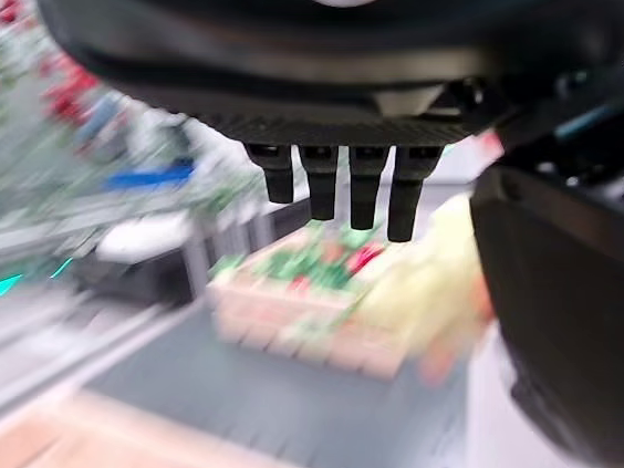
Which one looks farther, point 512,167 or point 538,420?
point 538,420

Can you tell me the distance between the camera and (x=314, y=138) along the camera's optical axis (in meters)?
0.080

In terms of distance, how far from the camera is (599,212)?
0.187ft

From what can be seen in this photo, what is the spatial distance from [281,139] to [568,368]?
8.8 centimetres

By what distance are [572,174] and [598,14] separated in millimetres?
27

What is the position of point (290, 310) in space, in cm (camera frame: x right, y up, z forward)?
(-3.7, -14.1, 62.2)

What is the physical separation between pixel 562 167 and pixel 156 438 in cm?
44.0

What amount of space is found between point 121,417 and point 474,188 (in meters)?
0.596

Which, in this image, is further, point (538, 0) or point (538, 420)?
point (538, 420)

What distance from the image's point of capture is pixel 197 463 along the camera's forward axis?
0.339 m

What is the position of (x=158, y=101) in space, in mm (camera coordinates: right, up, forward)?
(-26, 22, 60)

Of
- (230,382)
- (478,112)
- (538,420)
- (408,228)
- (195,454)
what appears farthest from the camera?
(230,382)

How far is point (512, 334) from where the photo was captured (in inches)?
3.10

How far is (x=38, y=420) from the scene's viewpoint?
398 mm

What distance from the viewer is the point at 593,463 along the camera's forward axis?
8.9cm

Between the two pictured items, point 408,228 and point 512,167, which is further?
point 408,228

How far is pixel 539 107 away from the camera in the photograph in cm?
6.1

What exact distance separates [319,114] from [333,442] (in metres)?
0.468

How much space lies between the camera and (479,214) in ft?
0.248

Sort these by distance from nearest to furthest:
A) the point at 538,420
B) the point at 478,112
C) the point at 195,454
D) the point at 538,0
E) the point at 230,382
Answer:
the point at 538,0 → the point at 478,112 → the point at 538,420 → the point at 195,454 → the point at 230,382

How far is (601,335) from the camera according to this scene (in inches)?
2.68

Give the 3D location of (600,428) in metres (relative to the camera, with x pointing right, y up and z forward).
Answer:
(0.077, -0.052, 0.082)

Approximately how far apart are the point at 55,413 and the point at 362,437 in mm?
370
